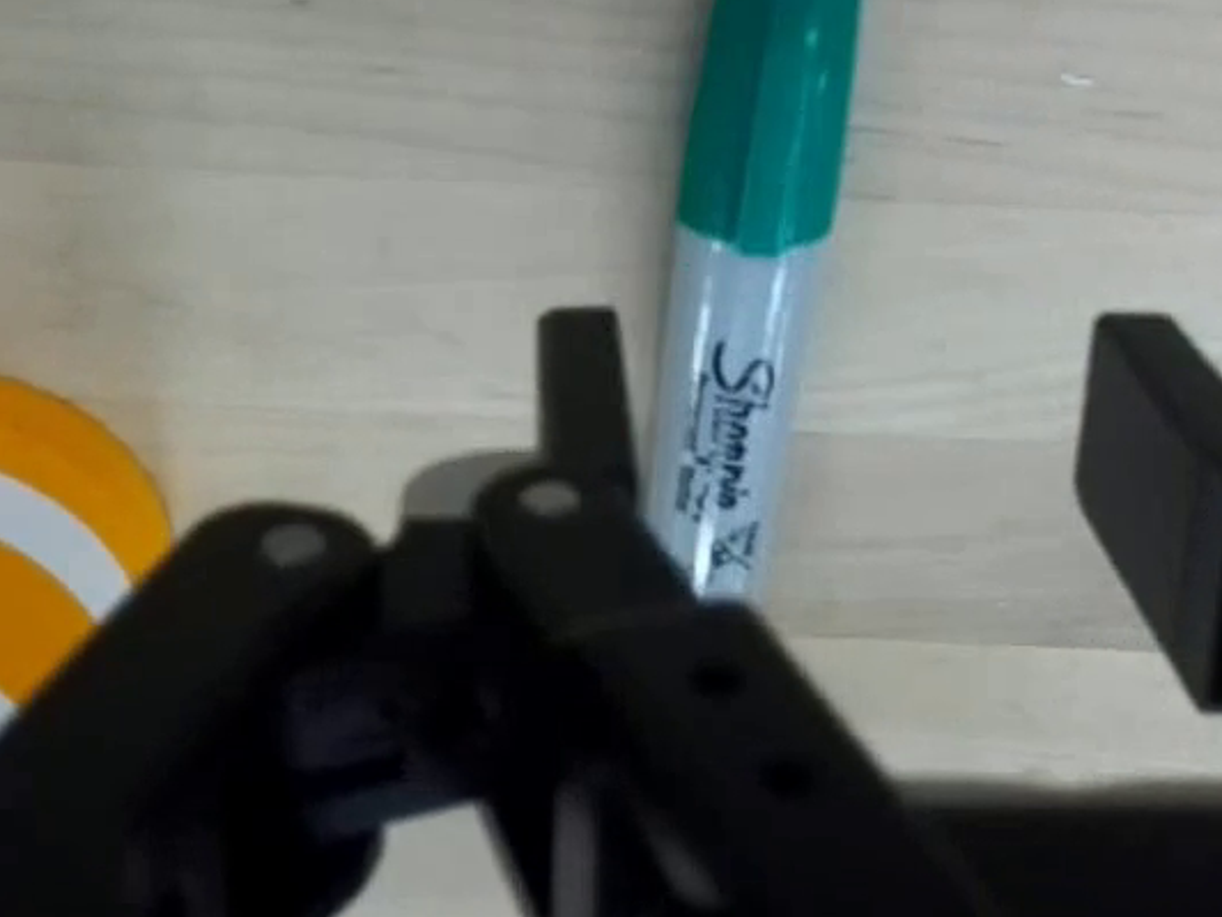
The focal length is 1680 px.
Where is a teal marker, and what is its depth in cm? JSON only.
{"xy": [766, 109], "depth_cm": 23.0}
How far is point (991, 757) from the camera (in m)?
0.305
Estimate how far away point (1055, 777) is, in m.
0.307
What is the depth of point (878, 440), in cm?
27.2
